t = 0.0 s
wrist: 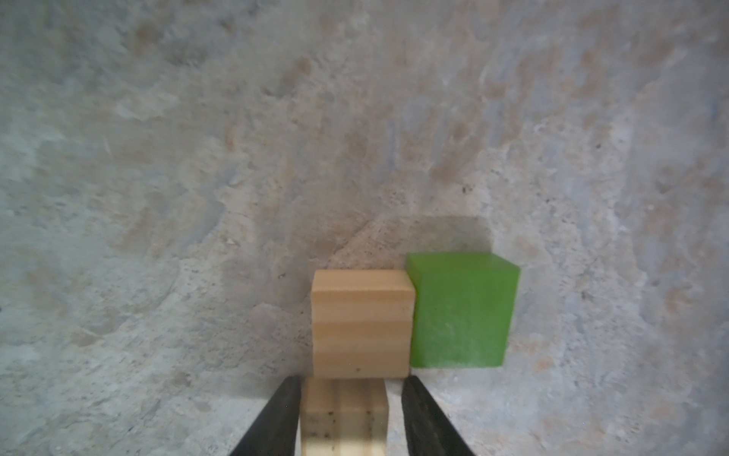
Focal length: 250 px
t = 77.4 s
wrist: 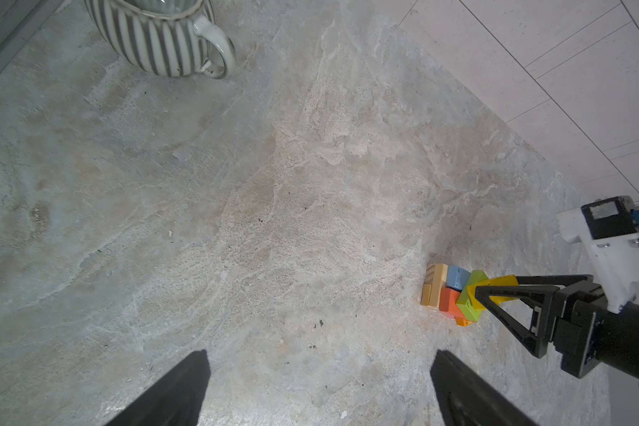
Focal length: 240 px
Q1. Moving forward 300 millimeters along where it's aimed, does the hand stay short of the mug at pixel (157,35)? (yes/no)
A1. no

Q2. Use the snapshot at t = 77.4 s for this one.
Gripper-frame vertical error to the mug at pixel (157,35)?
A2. Approximately 132 millimeters up.

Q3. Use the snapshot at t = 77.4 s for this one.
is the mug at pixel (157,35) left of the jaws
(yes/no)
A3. yes

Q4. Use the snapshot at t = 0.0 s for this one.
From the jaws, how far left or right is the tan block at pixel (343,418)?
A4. My estimate is 2 millimeters left.

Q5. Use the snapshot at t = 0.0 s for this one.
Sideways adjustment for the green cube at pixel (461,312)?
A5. Best guess: 33 millimeters right.

